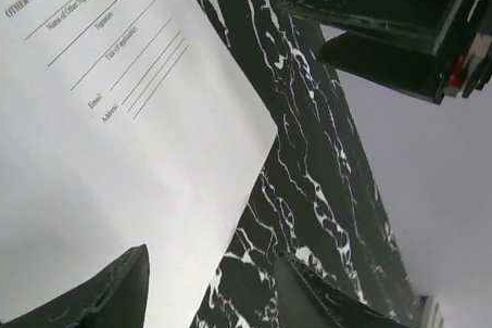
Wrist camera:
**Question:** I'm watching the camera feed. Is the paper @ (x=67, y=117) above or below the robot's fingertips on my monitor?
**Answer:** above

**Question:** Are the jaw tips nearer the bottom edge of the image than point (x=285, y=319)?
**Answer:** no

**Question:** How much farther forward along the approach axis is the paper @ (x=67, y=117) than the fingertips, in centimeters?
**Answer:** 6.3

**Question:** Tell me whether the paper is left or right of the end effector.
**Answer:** left

